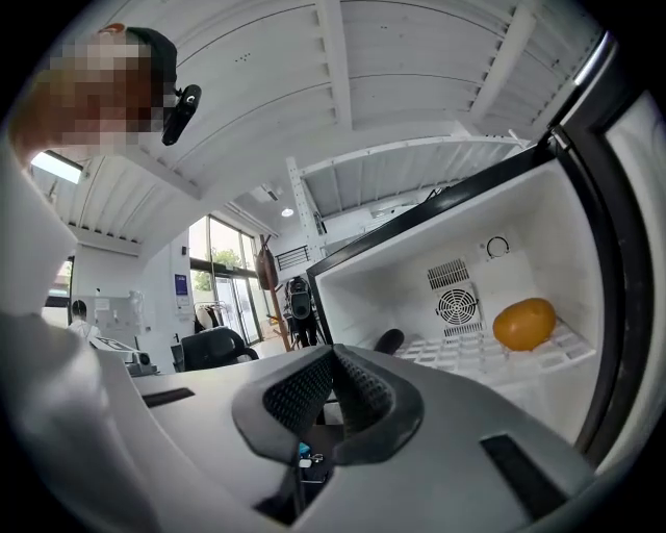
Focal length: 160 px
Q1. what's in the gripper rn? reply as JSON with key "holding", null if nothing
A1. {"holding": null}

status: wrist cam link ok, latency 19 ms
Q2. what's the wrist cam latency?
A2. The wrist cam latency is 19 ms.

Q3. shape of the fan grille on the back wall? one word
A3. round

Q4. Point (474,252) — depth, in centimeters? Roughly is fine.
A4. 26 cm

Q5. Which one is more distant from the lens: point (194,284) or the spot at (388,341)?
A5. Point (194,284)

Q6. Now find how far the spot at (388,341) is from point (239,288). In centimeters, please. Roughly is fine.
A6. 560 cm

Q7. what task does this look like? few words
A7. loading or unloading a small fridge

